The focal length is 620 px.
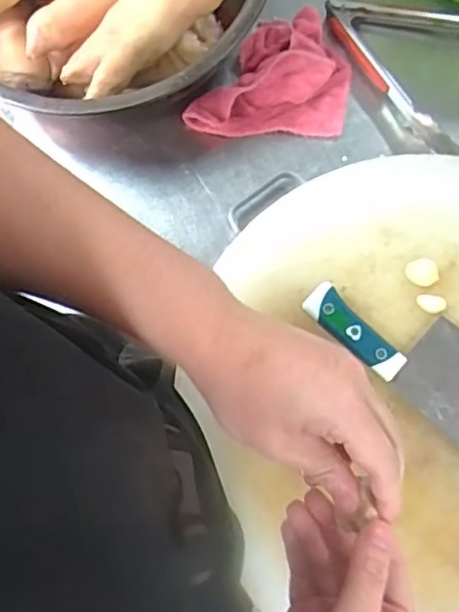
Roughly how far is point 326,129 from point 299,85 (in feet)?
0.17

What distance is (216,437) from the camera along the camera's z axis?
0.56 meters

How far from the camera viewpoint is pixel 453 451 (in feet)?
1.75

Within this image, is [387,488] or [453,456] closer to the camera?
[387,488]

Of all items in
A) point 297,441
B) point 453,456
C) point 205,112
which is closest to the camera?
point 297,441

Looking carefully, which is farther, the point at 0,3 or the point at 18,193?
the point at 0,3

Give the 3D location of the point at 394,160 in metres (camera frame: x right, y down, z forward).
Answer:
(0.161, -0.143, 0.599)

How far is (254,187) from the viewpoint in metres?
0.63

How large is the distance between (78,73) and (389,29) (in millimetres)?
340

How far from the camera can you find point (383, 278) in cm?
57.3

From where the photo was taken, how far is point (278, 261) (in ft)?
1.89

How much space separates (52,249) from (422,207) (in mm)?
388

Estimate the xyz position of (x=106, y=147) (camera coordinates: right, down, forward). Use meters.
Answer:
(-0.132, -0.170, 0.662)

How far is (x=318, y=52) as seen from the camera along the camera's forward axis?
639mm

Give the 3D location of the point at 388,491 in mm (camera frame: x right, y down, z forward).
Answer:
(86, 100, 333)

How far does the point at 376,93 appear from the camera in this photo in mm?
653

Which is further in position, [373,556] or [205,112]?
[205,112]

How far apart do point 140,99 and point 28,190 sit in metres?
0.27

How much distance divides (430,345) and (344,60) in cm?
32.1

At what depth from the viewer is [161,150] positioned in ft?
2.16

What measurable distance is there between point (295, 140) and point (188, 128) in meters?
0.11

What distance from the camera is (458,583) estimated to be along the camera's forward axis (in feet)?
1.69

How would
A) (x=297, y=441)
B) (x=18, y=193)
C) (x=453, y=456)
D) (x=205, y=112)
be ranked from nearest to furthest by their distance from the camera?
1. (x=18, y=193)
2. (x=297, y=441)
3. (x=453, y=456)
4. (x=205, y=112)
